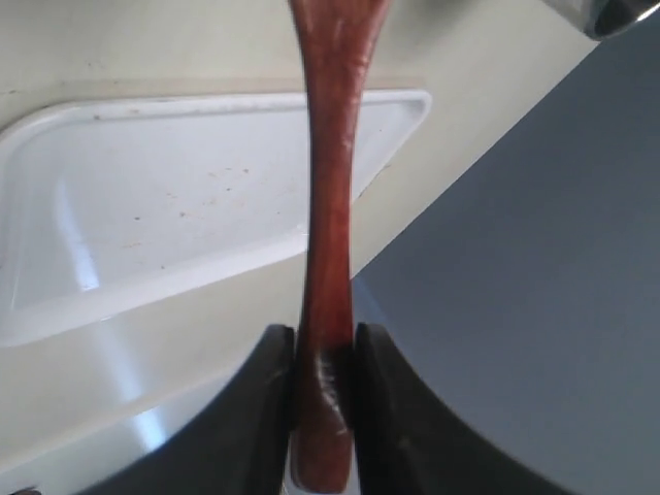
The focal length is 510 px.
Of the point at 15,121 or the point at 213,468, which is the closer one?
the point at 213,468

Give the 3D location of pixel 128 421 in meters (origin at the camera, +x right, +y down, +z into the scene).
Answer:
(-0.262, 0.255, 0.671)

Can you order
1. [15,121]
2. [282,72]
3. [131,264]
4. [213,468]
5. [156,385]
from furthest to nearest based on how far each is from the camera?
[156,385] > [131,264] > [282,72] > [15,121] > [213,468]

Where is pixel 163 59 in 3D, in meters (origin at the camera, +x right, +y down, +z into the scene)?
(-0.063, -0.064, 0.194)

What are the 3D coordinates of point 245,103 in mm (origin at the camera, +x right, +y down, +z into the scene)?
(-38, -56, 234)

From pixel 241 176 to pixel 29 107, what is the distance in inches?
5.02

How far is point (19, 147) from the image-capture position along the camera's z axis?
186 millimetres

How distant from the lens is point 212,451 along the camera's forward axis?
0.224ft

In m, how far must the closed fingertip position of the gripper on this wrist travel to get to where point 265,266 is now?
0.346

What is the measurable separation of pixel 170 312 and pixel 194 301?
0.021 metres

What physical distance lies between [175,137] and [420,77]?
163 millimetres

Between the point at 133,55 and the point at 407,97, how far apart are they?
0.176 metres

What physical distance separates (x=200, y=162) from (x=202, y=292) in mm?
195

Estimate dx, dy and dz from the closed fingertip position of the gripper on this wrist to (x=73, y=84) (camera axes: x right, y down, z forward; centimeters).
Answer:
(-9.0, -8.2, 6.1)

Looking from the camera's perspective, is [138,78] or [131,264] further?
[131,264]

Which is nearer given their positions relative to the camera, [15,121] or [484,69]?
[15,121]

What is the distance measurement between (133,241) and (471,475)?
261 mm

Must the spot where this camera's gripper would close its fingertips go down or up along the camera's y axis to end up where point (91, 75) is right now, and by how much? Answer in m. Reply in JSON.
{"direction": "up", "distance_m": 0.086}

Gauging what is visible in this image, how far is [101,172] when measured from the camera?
22.6cm

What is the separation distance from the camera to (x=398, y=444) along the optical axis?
0.232ft

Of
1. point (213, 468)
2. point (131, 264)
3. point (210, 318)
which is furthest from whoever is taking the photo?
point (210, 318)

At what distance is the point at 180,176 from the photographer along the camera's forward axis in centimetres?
26.1

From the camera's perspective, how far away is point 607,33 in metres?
0.206

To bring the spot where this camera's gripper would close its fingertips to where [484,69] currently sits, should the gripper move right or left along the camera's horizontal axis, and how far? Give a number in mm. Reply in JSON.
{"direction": "right", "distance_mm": 111}

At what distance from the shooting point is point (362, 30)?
0.290 ft

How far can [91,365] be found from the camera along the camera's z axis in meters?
0.429

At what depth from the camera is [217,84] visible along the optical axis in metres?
0.221
